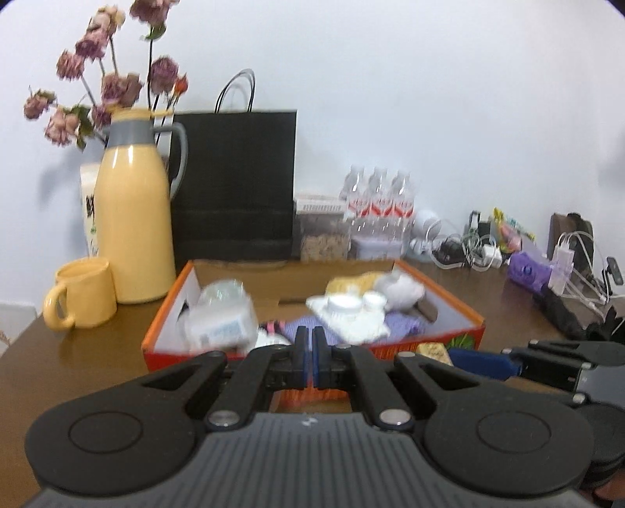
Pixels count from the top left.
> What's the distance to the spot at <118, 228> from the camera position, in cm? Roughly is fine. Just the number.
37
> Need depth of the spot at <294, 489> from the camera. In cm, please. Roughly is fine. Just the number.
4
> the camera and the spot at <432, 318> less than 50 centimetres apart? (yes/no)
Yes.
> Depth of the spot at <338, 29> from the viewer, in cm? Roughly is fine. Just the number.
56
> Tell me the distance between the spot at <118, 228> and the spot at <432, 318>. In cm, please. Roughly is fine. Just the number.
47
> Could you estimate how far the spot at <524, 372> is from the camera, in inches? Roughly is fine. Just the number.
6
